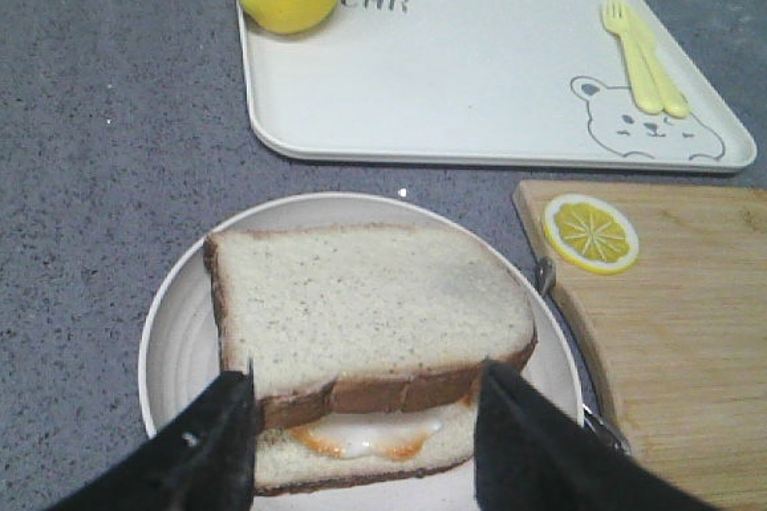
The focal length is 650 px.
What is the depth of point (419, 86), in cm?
47.1
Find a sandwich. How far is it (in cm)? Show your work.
Position in the image: (366, 327)
Edges: (221, 366), (533, 327)
Size in pixels = √((533 − 221)² + (366 − 327)²) = 314 px
Real size ≈ 13.5 cm
Distance = focal length × real size ÷ size in pixels = 650 × 13.5 ÷ 314 = 27.9 cm
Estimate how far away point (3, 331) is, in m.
0.29
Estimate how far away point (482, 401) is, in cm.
11.5
